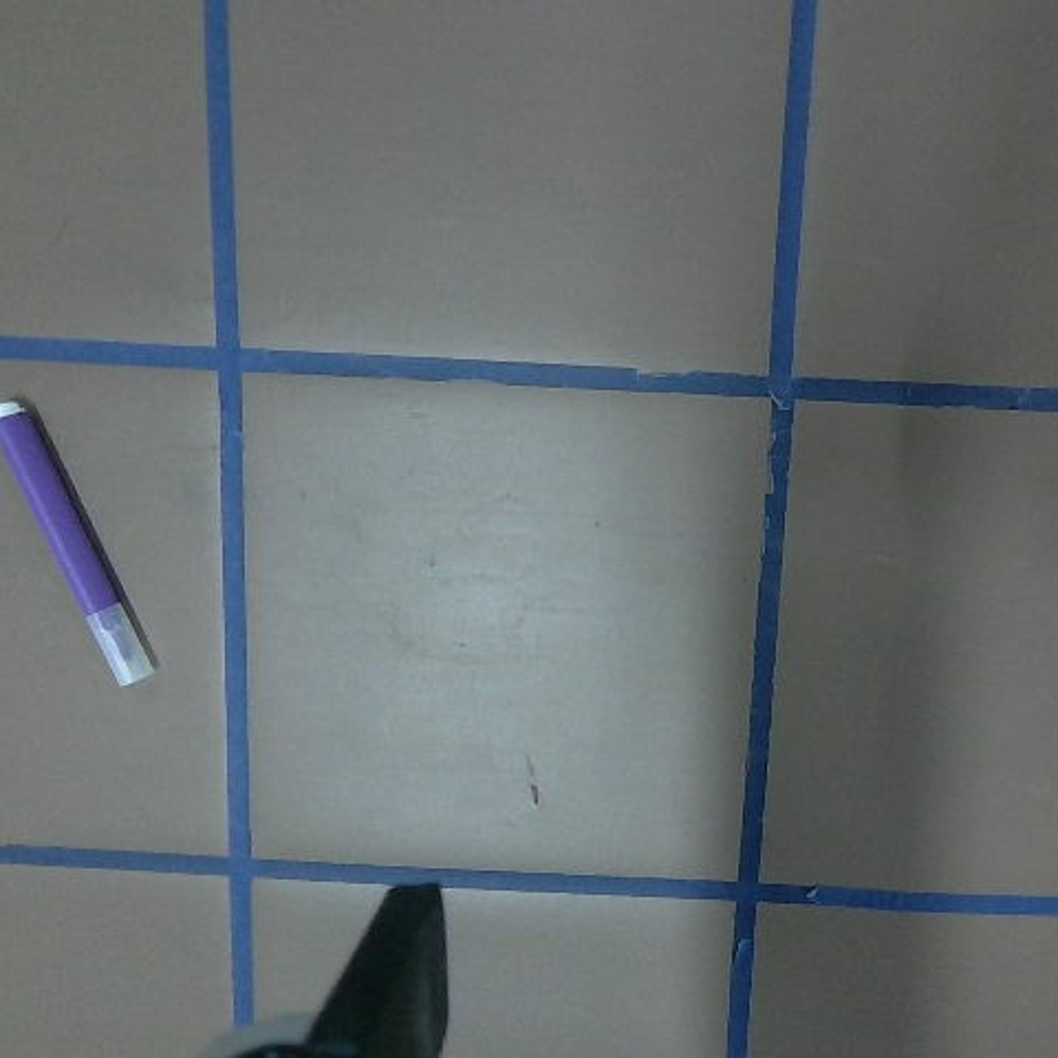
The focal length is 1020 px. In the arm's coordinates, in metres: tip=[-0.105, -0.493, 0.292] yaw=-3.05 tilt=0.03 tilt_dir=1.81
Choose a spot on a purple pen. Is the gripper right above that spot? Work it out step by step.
Purple pen: pixel (12, 424)
Going straight down, the gripper lands at: (700, 562)
Offset right in the picture ≈ -0.295 m
Offset up in the picture ≈ 0.070 m
Picture right, in the arm's axes = (cos(yaw), sin(yaw)) = (cos(-3.05), sin(-3.05)) = (-0.996, -0.091)
Picture up, in the arm's axes = (-sin(yaw), cos(yaw)) = (0.091, -0.996)
Move = offset right × picture right + offset up × picture up = -0.295 × (-0.996, -0.091) + 0.070 × (0.091, -0.996) = (0.300, -0.043) m
New position = tip + move = (-0.105, -0.493) + (0.300, -0.043) = (0.195, -0.536) m
Length of the move = √(0.300² + (-0.043)²) = 0.303 m
Lined up (within 0.02 m)? 0.303 ≥ 0.02, so no
